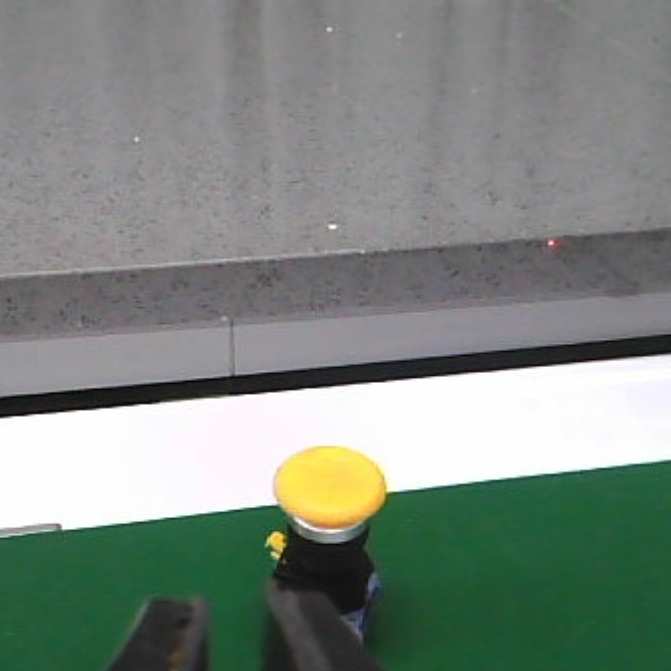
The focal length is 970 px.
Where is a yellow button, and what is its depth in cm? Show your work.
Position in the image: (333, 488)
Endpoints: (275, 487), (385, 487)
Size in pixels = 385 - 275 = 110 px
True size ≈ 3.8 cm
Distance = focal length · true size / size in pixels = 970 · 3.8 / 110 = 33.5 cm
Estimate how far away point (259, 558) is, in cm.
40.1
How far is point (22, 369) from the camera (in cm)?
58.6
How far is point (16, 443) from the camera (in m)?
0.574
